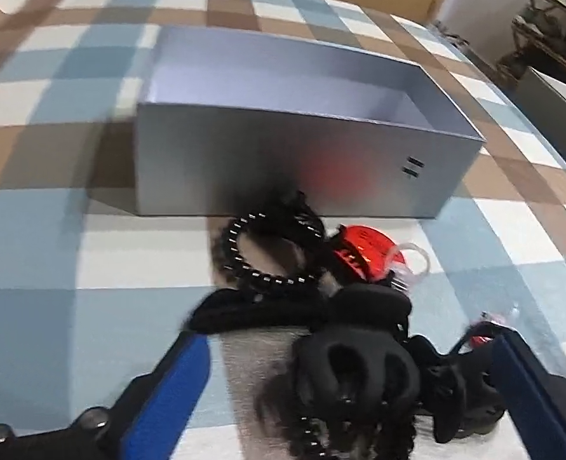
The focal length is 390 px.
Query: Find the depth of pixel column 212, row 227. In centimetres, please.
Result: 19.6 cm.
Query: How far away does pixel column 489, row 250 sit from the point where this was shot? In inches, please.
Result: 9.1 in.
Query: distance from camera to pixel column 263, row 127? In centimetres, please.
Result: 16.6 cm.
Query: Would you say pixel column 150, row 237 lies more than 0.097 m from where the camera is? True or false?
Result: True.
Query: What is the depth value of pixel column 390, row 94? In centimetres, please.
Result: 26.7 cm.
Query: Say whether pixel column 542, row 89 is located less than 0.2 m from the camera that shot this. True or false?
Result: False.
